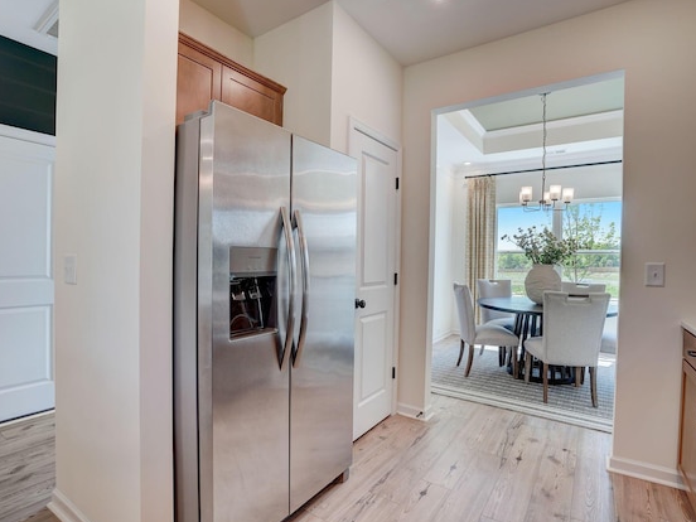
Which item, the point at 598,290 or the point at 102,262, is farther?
the point at 598,290

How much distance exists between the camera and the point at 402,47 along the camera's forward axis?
2.85 m

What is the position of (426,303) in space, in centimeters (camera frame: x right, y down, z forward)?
(62, 33, 301)

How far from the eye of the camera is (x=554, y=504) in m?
1.97

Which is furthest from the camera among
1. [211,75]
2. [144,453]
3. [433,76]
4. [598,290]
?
[598,290]

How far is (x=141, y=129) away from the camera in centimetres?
137

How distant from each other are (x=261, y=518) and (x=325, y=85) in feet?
7.66

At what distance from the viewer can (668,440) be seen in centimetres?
219

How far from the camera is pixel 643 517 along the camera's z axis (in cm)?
188

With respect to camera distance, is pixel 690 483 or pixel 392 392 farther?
pixel 392 392

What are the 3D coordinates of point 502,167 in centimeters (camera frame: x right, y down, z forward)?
(240, -146, 601)

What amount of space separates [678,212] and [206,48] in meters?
2.74

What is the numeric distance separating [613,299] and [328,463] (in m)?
5.24

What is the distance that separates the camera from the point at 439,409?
3.20 meters

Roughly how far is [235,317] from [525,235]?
4.70 metres

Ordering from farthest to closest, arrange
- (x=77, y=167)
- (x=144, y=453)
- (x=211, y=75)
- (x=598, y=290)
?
(x=598, y=290)
(x=211, y=75)
(x=77, y=167)
(x=144, y=453)

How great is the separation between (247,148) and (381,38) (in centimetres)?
180

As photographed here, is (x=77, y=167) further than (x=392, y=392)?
No

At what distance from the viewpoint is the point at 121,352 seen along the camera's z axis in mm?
1429

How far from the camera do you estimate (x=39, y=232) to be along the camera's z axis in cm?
288

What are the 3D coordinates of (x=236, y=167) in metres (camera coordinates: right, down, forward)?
(-0.43, -0.36, 1.46)

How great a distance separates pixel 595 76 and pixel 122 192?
9.03 ft

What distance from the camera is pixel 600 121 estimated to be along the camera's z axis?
4.67 metres
